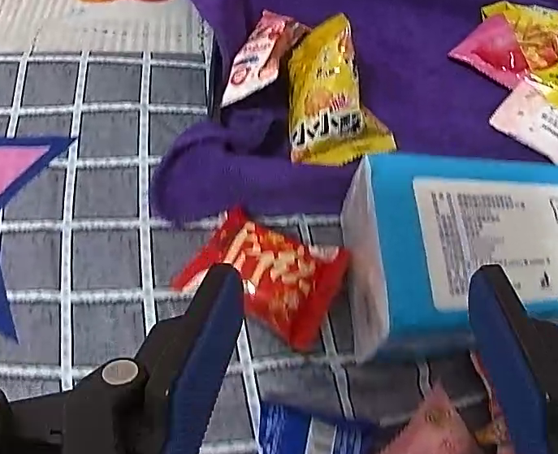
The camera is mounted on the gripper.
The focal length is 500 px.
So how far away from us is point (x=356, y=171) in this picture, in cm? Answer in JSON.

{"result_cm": 24.3}

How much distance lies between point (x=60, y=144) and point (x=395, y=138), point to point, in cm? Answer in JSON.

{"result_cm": 20.7}

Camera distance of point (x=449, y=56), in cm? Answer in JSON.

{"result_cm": 35.3}

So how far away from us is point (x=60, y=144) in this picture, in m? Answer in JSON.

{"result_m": 0.270}

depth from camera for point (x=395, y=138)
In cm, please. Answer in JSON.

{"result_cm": 30.7}

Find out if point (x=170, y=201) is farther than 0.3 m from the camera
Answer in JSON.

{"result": false}

